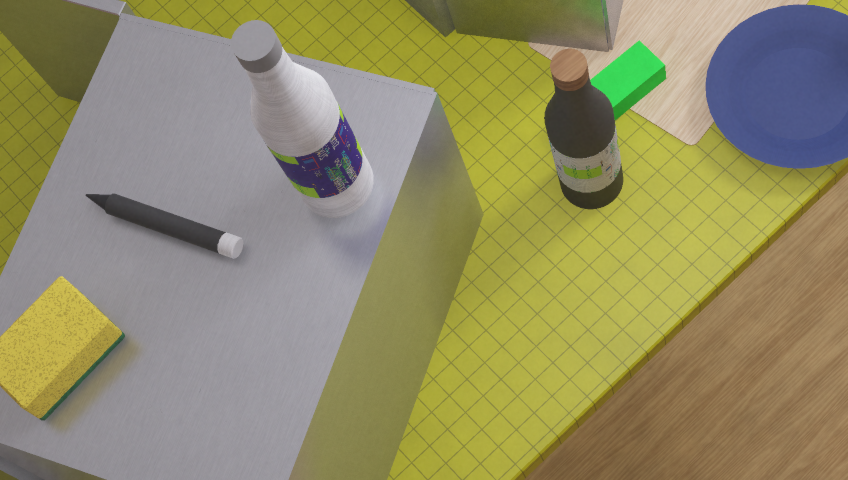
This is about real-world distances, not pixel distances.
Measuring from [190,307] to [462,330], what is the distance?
313 mm

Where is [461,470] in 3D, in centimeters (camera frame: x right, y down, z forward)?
(3.4, 20.6, 134.8)

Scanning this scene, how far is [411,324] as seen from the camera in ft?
4.277

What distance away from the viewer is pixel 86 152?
1244 mm

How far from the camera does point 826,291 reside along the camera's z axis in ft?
7.206

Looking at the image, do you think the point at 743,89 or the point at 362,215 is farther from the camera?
the point at 743,89

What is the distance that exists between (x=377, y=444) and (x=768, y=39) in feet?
1.764

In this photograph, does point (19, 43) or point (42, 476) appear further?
point (19, 43)

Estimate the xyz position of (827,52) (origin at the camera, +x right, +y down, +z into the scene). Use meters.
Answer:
(0.382, -0.177, 1.425)

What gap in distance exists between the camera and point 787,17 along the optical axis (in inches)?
56.41

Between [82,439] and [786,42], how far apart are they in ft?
2.464

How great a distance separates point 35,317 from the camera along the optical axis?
3.781ft

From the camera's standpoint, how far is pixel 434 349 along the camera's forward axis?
1395 millimetres

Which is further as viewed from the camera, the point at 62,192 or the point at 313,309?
the point at 62,192

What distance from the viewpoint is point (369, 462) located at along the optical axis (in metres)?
1.291

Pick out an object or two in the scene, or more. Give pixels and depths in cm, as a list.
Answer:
- marker (169, 224): 118.5 cm
- bottle (582, 134): 128.0 cm

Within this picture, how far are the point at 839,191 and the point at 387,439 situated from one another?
115.8cm

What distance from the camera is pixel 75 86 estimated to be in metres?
1.519
